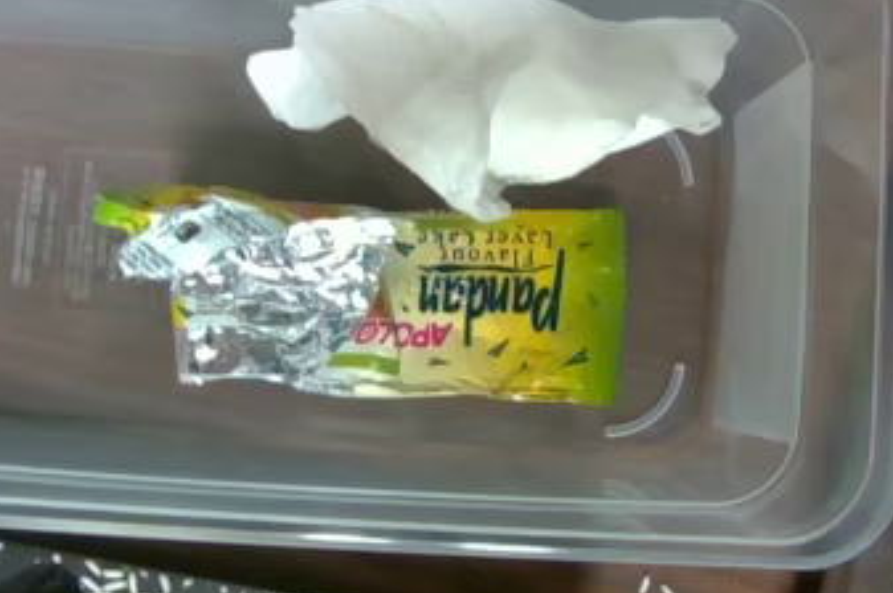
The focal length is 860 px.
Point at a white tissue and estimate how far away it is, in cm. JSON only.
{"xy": [502, 88], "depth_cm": 20.6}
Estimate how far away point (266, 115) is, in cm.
26.1
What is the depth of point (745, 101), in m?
0.234
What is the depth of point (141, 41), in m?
0.259
